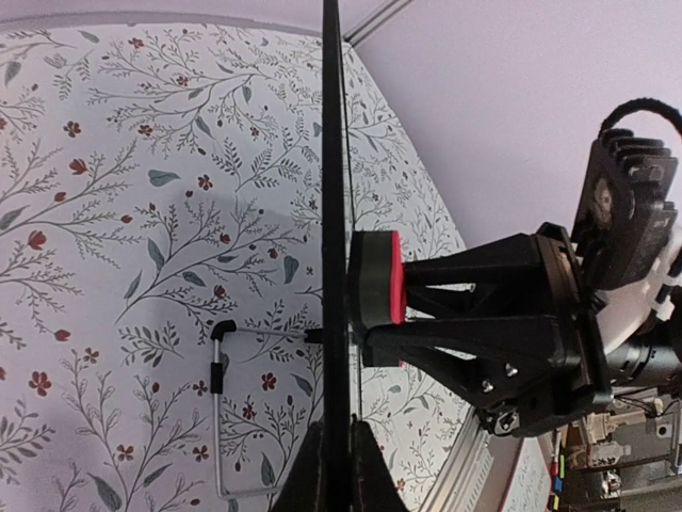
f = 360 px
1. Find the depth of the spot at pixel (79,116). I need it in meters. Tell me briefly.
0.257 m or so.
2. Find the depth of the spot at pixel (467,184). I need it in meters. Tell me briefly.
0.727 m or so.
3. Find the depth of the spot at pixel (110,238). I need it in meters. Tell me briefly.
0.255 m or so.
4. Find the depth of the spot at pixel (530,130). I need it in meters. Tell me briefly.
0.612 m or so.
